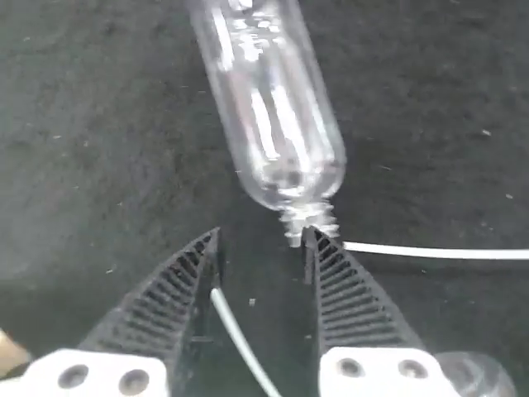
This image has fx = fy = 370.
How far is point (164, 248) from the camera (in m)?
0.17
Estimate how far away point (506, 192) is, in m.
0.15
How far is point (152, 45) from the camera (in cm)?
17.8
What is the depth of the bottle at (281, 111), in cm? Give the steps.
True span ≈ 4.8 cm
Opposite edges: (224, 129), (327, 98)
Apparent span = sqrt((327 - 224)^2 + (129 - 98)^2) = 108 px
Depth = focal length * true span / apparent span = 370 * 4.8 / 108 = 16.4 cm
